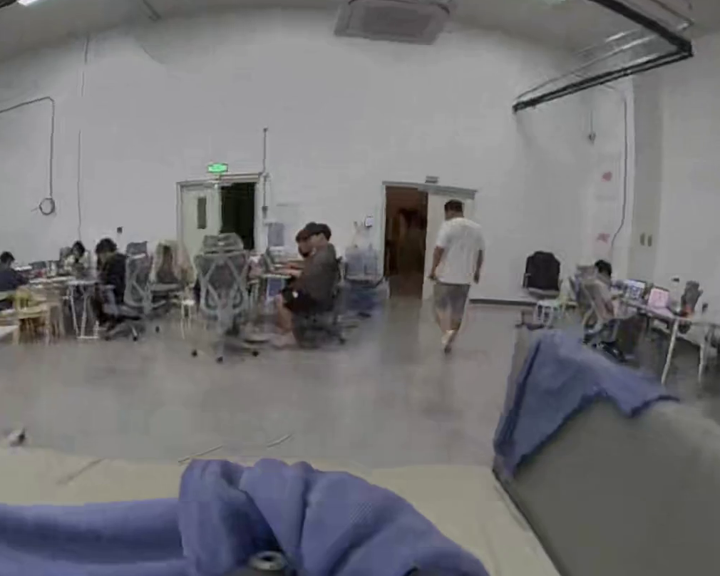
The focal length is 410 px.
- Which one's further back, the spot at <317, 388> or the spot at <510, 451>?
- The spot at <317, 388>.
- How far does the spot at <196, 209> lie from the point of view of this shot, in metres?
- About 6.69 m.
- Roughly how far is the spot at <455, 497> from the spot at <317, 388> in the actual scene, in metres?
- About 2.26 m.
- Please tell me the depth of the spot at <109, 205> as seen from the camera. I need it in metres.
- About 6.40 m.
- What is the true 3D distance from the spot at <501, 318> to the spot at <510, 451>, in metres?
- About 5.86 m.
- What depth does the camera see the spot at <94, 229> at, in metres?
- About 6.41 m.
